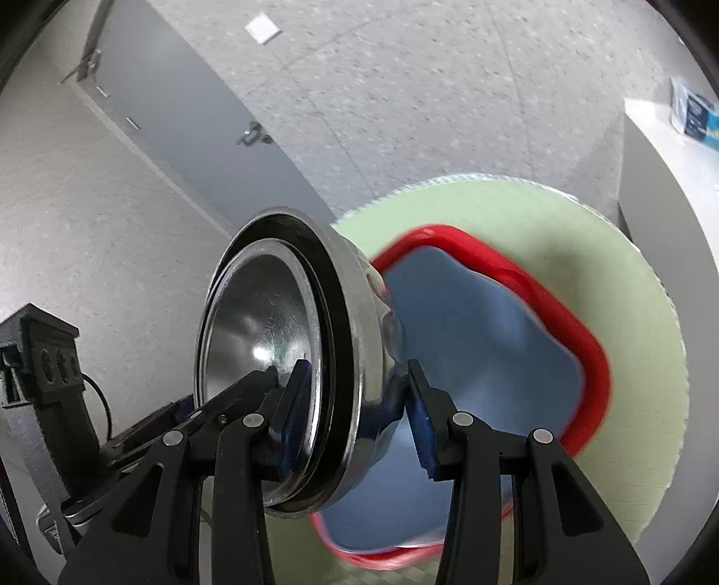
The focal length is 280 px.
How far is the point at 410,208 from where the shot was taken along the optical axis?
366 mm

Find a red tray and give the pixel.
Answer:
(593, 351)

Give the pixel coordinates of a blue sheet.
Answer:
(485, 342)

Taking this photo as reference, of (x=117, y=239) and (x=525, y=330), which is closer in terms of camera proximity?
(x=525, y=330)

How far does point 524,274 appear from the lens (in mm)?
158

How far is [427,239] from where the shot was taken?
20.8cm

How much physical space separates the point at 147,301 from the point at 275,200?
917mm

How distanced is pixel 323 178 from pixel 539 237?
90.3 cm

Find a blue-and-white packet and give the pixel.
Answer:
(694, 115)

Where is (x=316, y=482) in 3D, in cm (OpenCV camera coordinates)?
(-1.4, 7.2, 9.2)

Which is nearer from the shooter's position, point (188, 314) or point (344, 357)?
point (344, 357)

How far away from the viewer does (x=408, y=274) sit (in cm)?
19.7

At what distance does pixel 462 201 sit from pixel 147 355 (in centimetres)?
166.3

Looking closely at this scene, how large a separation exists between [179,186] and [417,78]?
4.681ft

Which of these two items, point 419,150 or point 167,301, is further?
point 167,301

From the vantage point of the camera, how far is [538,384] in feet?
0.385

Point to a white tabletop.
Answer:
[674, 149]

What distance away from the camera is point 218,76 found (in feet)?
2.231

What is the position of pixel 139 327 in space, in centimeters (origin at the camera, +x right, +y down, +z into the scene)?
(-118.6, 16.5, 121.6)

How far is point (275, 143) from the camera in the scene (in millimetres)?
953

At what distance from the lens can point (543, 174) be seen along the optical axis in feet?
2.083
